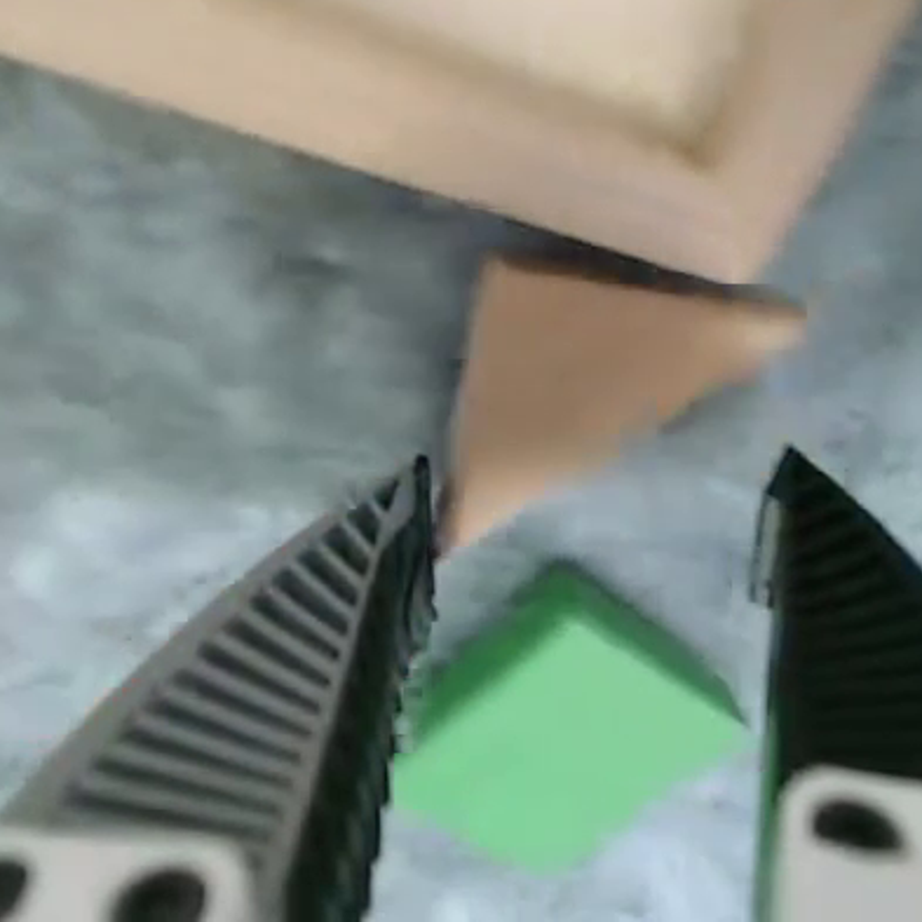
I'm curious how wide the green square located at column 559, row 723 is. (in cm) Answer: 3.9
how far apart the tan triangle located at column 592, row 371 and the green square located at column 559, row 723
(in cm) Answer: 4.9
